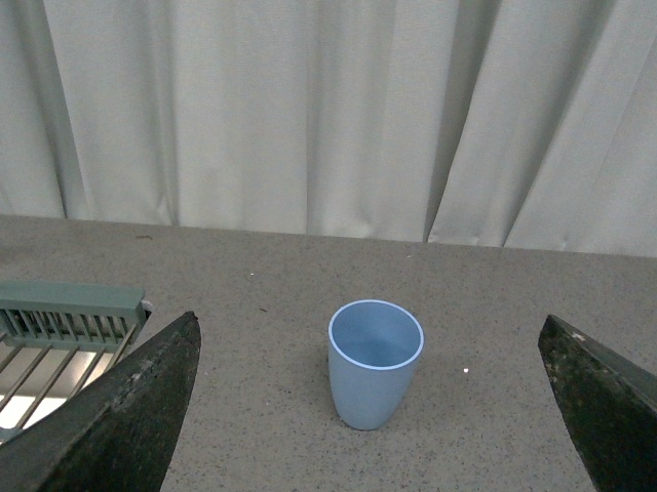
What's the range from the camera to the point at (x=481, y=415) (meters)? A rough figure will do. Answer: 0.40 m
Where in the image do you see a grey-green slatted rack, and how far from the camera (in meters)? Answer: (x=61, y=329), 0.49 m
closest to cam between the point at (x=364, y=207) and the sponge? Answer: sponge not visible
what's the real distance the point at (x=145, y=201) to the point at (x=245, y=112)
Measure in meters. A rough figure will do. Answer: 0.23 m
